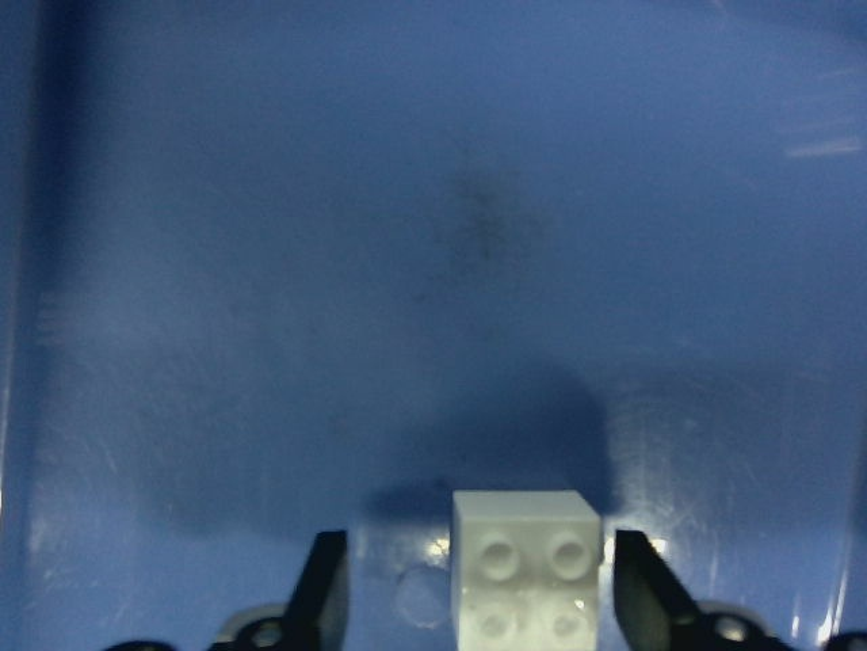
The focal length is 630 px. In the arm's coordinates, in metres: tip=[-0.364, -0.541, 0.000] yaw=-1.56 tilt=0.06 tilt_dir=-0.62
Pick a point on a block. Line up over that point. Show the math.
Block: pixel (524, 545)
Where the gripper would land: (485, 553)
Offset right in the image ≈ 0.007 m
Offset up in the image ≈ 0.010 m
Image right, in the arm's axes = (cos(yaw), sin(yaw)) = (cos(-1.56), sin(-1.56)) = (0.011, -1.000)
Image up, in the arm's axes = (-sin(yaw), cos(yaw)) = (1.000, 0.011)
Move = offset right × image right + offset up × image up = 0.007 × (0.011, -1.000) + 0.010 × (1.000, 0.011) = (0.010, -0.007) m
New position = tip + move = (-0.364, -0.541) + (0.010, -0.007) = (-0.354, -0.548) m
Length of the move = √(0.010² + (-0.007)²) = 0.012 m
Lined up already (within 0.02 m)? 0.012 < 0.02, so yes
